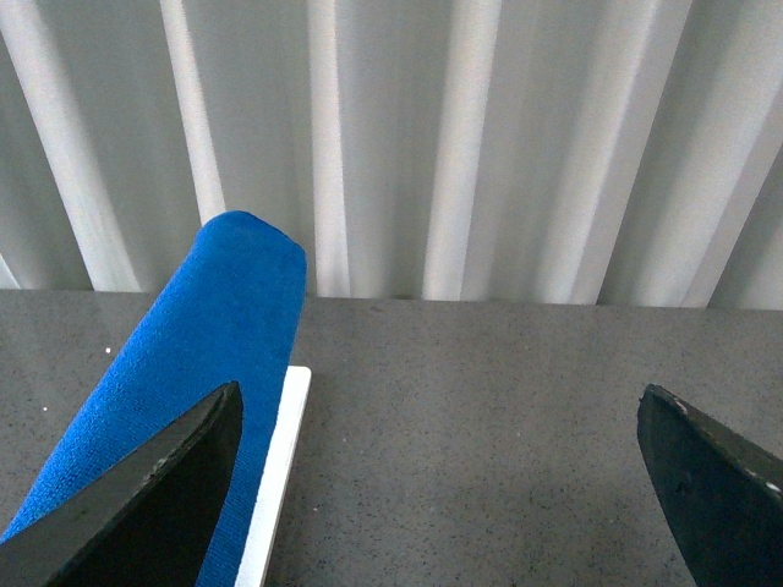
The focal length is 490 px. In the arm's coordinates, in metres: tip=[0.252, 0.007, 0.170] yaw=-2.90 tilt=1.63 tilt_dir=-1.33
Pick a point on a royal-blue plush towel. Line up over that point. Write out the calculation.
Royal-blue plush towel: pixel (184, 367)
Where the gripper would land: below the image
Error right in the image ~ -0.127 m
Error up in the image ~ 0.157 m
Image right, in the arm's axes = (cos(yaw), sin(yaw)) = (cos(-2.90), sin(-2.90)) = (-0.971, -0.239)
Image up, in the arm's axes = (-sin(yaw), cos(yaw)) = (0.239, -0.971)
Move = error right * image right + error up * image up = -0.127 * (-0.971, -0.239) + 0.157 * (0.239, -0.971) = (0.161, -0.122) m
Target = tip + move = (0.252, 0.007) + (0.161, -0.122) = (0.413, -0.115) m
Distance to move = sqrt(0.161**2 + (-0.122)**2) = 0.202 m
Lined up already (within 0.02 m)? 0.202 >= 0.02, so no
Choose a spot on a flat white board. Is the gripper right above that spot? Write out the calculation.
Flat white board: pixel (279, 477)
Where the gripper would land: below the image
Error right in the image ~ -0.094 m
Error up in the image ~ 0.213 m
Image right, in the arm's axes = (cos(yaw), sin(yaw)) = (cos(-2.90), sin(-2.90)) = (-0.971, -0.239)
Image up, in the arm's axes = (-sin(yaw), cos(yaw)) = (0.239, -0.971)
Move = error right * image right + error up * image up = -0.094 * (-0.971, -0.239) + 0.213 * (0.239, -0.971) = (0.142, -0.184) m
Target = tip + move = (0.252, 0.007) + (0.142, -0.184) = (0.394, -0.177) m
Distance to move = sqrt(0.142**2 + (-0.184)**2) = 0.232 m
Lined up (within 0.02 m)? 0.232 >= 0.02, so no
